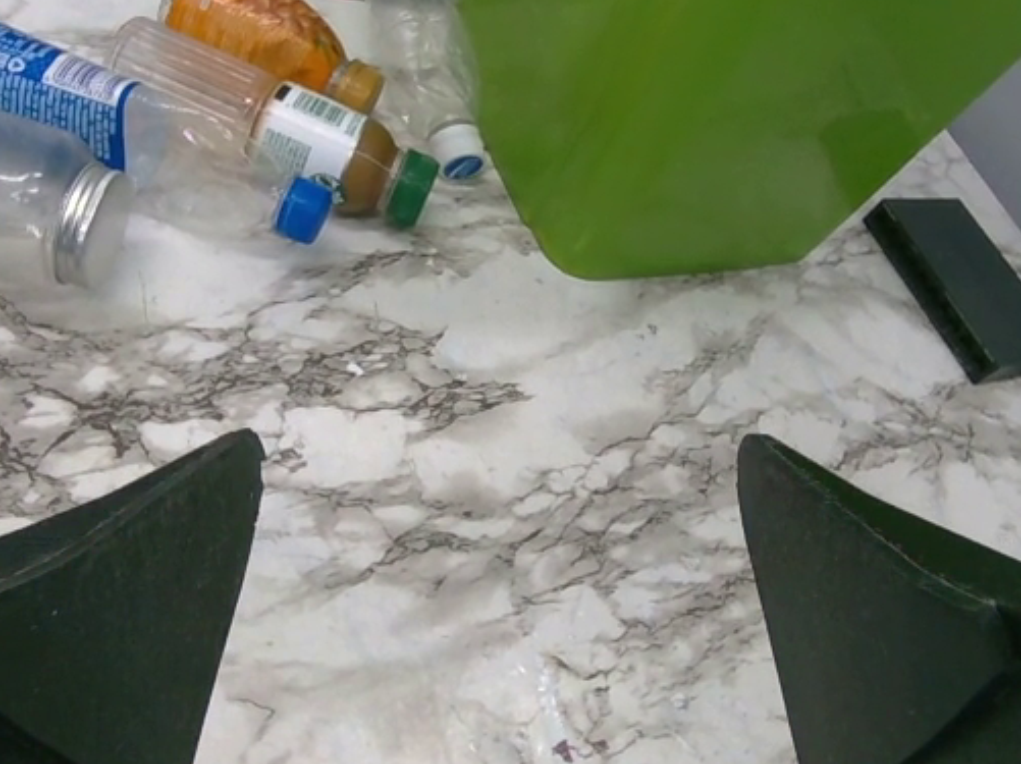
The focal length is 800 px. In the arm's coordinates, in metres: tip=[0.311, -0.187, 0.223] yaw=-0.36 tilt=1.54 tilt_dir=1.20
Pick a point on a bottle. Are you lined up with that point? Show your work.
Bottle: pixel (217, 1)
Spot straight below the gripper: (320, 717)
Offset right in the image: about -0.118 m
Offset up in the image: about 0.328 m
Image right, in the arm's axes = (cos(yaw), sin(yaw)) = (cos(-0.36), sin(-0.36)) = (0.936, -0.352)
Image up, in the arm's axes = (-sin(yaw), cos(yaw)) = (0.352, 0.936)
Move = offset right * image right + offset up * image up = -0.118 * (0.936, -0.352) + 0.328 * (0.352, 0.936) = (0.005, 0.349) m
Target = tip + move = (0.311, -0.187) + (0.005, 0.349) = (0.316, 0.162) m
Distance to move = sqrt(0.005^2 + 0.349^2) = 0.349 m
Lined up (within 0.02 m)? 0.349 >= 0.02, so no
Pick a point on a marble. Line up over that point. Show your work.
Marble: pixel (498, 628)
Spot straight below the gripper: (320, 717)
Offset right in the image: about 0.070 m
Offset up in the image: about 0.042 m
Image right, in the arm's axes = (cos(yaw), sin(yaw)) = (cos(-0.36), sin(-0.36)) = (0.936, -0.352)
Image up, in the arm's axes = (-sin(yaw), cos(yaw)) = (0.352, 0.936)
Move = offset right * image right + offset up * image up = 0.070 * (0.936, -0.352) + 0.042 * (0.352, 0.936) = (0.080, 0.015) m
Target = tip + move = (0.311, -0.187) + (0.080, 0.015) = (0.391, -0.172) m
Distance to move = sqrt(0.080^2 + 0.015^2) = 0.081 m
Lined up to begin with (within 0.02 m)? 0.081 >= 0.02, so no
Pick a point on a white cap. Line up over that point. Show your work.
White cap: pixel (457, 147)
Spot straight below the gripper: (320, 717)
Offset right in the image: about 0.025 m
Offset up in the image: about 0.309 m
Image right, in the arm's axes = (cos(yaw), sin(yaw)) = (cos(-0.36), sin(-0.36)) = (0.936, -0.352)
Image up, in the arm's axes = (-sin(yaw), cos(yaw)) = (0.352, 0.936)
Move = offset right * image right + offset up * image up = 0.025 * (0.936, -0.352) + 0.309 * (0.352, 0.936) = (0.132, 0.280) m
Target = tip + move = (0.311, -0.187) + (0.132, 0.280) = (0.443, 0.093) m
Distance to move = sqrt(0.132^2 + 0.280^2) = 0.310 m
Lined up to begin with (within 0.02 m)? 0.310 >= 0.02, so no
